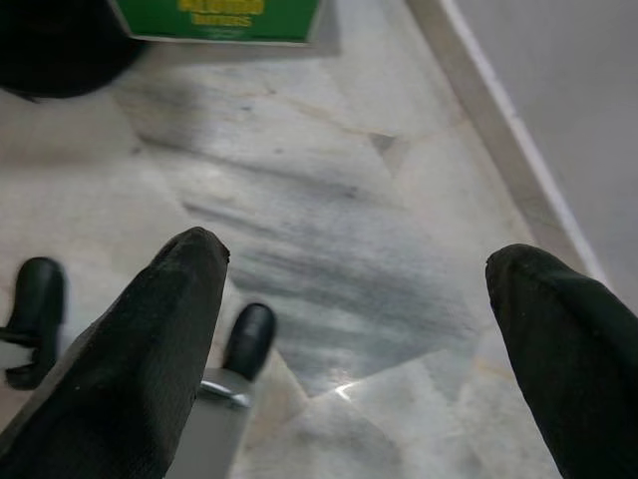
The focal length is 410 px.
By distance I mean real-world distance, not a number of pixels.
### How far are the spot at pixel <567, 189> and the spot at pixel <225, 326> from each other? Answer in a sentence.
It's about 22.6 inches.

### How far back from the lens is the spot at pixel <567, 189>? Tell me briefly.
About 24.3 inches.

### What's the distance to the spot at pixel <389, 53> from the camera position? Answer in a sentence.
It's roughly 27.4 inches from the lens.

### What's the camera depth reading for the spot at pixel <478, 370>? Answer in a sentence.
I'd estimate 27.9 inches.

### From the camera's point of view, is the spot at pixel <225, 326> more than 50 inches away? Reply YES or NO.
NO

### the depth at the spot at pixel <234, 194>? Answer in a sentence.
It's about 26.0 inches away.

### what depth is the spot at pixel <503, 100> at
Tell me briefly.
Estimated at 24.8 inches.

